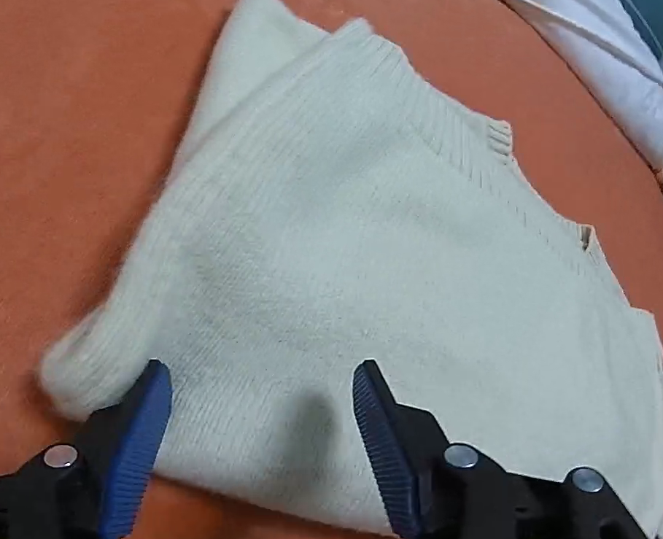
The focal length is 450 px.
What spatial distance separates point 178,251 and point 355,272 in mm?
67

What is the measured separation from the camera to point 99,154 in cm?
12.8

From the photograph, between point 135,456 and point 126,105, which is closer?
point 135,456

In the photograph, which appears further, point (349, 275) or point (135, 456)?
point (349, 275)

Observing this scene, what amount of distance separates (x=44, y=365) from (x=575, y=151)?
625 mm

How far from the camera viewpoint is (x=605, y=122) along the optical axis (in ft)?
3.071

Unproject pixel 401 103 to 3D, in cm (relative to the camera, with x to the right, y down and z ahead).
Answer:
(3.8, -8.4, 21.9)

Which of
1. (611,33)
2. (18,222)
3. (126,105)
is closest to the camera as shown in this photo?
(18,222)

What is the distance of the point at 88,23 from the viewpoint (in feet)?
0.474

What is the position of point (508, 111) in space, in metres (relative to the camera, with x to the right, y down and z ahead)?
(0.183, -0.155, 0.408)

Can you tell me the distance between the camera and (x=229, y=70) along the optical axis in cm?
16.7

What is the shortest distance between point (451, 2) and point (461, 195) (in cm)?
41.8

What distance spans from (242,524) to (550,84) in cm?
75.2

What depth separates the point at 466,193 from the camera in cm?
22.6

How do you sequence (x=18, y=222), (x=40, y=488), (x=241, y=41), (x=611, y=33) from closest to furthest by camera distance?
(x=40, y=488), (x=18, y=222), (x=241, y=41), (x=611, y=33)

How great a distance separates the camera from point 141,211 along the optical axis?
0.131m

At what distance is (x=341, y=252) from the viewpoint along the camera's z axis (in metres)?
0.161

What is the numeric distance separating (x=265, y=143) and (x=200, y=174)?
1.21 inches

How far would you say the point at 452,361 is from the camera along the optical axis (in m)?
0.179

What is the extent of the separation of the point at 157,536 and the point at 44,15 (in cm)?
19.1

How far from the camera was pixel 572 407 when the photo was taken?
22.5 centimetres

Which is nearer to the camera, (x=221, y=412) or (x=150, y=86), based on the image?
(x=221, y=412)

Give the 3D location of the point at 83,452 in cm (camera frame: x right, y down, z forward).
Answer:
(-4.5, 3.5, 7.0)
